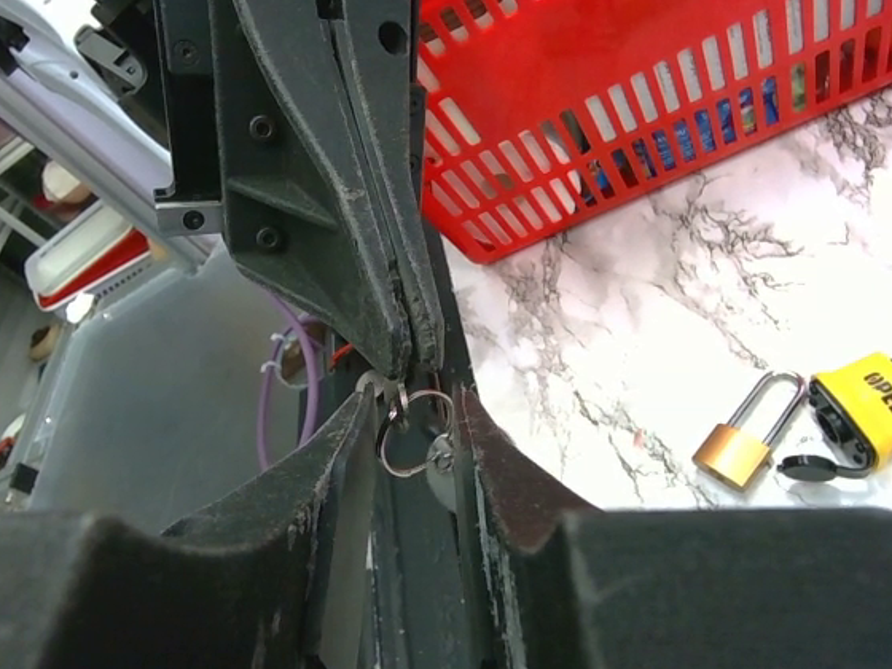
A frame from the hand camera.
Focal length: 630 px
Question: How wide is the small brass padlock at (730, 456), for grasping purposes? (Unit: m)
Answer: roughly 0.026 meters

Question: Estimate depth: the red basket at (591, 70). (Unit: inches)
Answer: 15.0 inches.

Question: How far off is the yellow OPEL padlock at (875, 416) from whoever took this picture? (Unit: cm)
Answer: About 28.5 centimeters.

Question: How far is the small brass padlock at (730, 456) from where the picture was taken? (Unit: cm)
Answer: Somewhere near 32.1 centimeters.

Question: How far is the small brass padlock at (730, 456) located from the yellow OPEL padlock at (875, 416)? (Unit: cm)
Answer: About 6.7 centimeters, straight-line.

